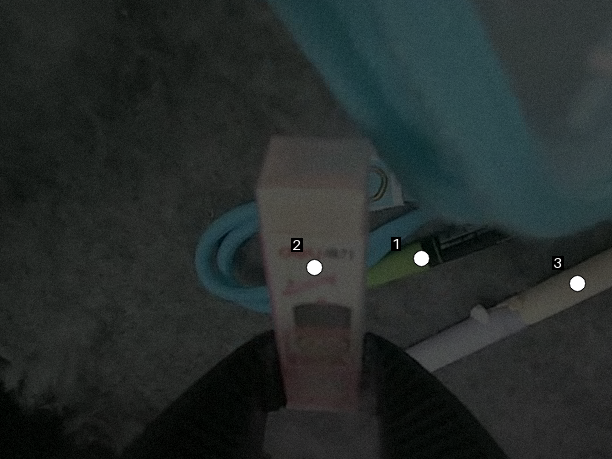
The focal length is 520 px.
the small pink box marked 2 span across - 20 mm
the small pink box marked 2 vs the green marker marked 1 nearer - the small pink box
